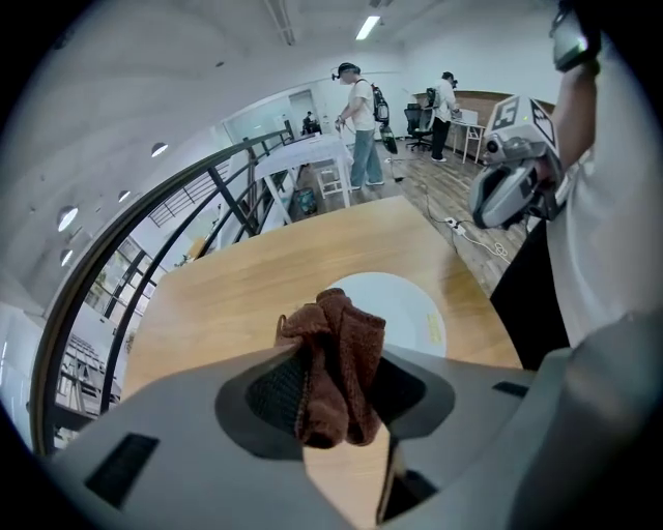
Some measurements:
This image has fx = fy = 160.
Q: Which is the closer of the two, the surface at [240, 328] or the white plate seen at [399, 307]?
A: the white plate seen at [399, 307]
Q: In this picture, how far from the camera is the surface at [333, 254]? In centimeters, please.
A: 26 cm
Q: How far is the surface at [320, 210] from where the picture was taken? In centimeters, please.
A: 186 cm
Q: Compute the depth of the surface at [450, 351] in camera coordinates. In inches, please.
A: 5 in
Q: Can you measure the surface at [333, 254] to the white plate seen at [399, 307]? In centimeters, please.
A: 14 cm
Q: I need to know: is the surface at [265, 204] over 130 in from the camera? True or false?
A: false
